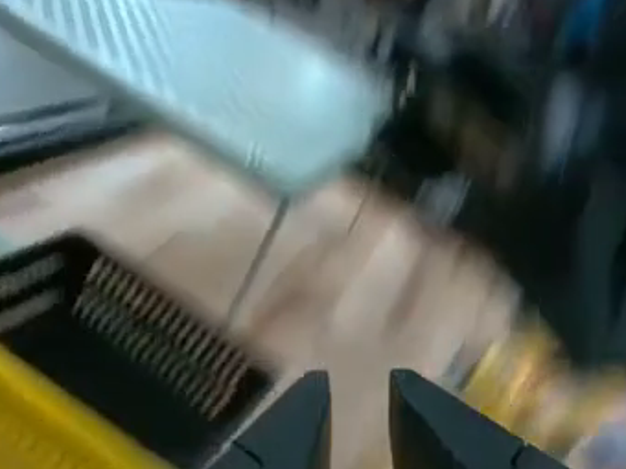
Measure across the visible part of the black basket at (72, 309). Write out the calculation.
Real size ≈ 7.7 cm
Edges: (66, 391), (133, 272)
Size in the image = √((133 − 66)² + (391 − 272)²) = 137 px
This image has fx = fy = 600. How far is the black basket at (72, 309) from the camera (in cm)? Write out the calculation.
Depth = focal length × real size ÷ size in the image = 600 × 7.7 ÷ 137 = 33.7 cm
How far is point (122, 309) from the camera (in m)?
0.363
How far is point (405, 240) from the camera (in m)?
0.720
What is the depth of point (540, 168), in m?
0.216
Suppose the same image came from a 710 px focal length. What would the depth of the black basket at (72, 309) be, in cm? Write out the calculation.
Depth = focal length × real size ÷ size in the image = 710 × 7.7 ÷ 137 = 39.9 cm
